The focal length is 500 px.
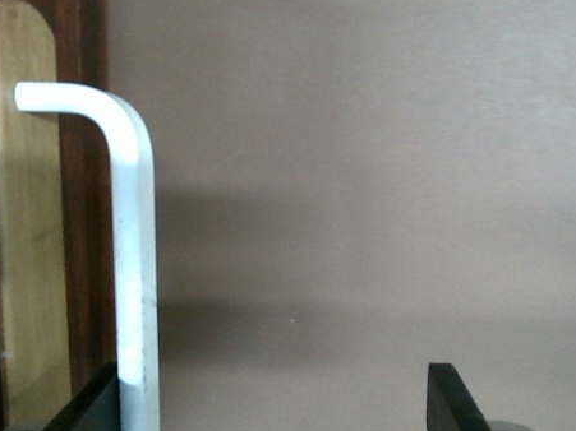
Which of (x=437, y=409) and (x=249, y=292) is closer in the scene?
(x=437, y=409)

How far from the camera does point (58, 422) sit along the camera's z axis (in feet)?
0.396

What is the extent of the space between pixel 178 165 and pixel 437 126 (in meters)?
0.144

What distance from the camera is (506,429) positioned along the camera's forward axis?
271 mm

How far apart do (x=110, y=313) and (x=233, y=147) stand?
0.113 meters

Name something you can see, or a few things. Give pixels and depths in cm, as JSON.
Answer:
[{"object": "handle bar", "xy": [136, 302], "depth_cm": 13.4}]

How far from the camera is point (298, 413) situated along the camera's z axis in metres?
0.292

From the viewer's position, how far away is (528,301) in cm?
26.6

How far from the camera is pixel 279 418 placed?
0.294 metres

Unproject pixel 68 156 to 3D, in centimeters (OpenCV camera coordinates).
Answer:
(-7.4, -2.0, 17.0)

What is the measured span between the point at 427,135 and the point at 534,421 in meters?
0.174

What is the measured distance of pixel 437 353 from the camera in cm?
27.7

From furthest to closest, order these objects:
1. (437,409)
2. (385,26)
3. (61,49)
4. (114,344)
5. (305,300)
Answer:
(305,300), (385,26), (114,344), (61,49), (437,409)

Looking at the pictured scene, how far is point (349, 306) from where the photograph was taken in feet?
0.917

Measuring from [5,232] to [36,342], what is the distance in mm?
34

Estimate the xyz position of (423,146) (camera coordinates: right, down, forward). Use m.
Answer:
(0.073, -0.037, 0.262)

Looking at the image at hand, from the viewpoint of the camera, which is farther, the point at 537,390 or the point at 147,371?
the point at 537,390

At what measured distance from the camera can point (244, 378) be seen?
0.293m
